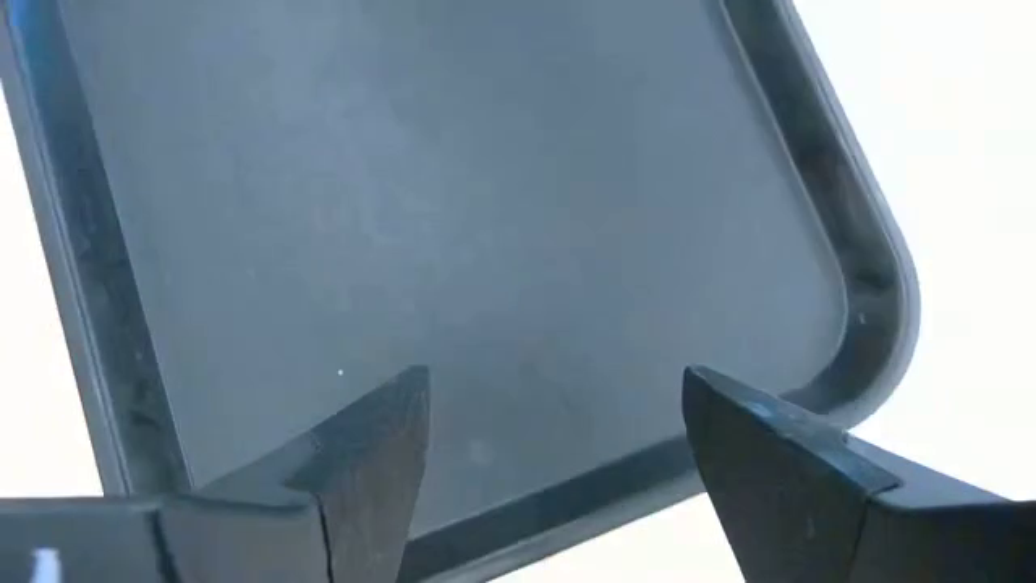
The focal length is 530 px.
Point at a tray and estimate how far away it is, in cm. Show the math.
Location: (530, 195)
Endpoints: (55, 290), (915, 290)
Apparent size = 915 - 55 = 860 px
True size: about 37.4 cm
Depth = focal length * true size / apparent size = 530 * 37.4 / 860 = 23.0 cm
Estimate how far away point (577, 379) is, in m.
0.239
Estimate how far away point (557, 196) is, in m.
0.250
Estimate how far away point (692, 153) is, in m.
0.257
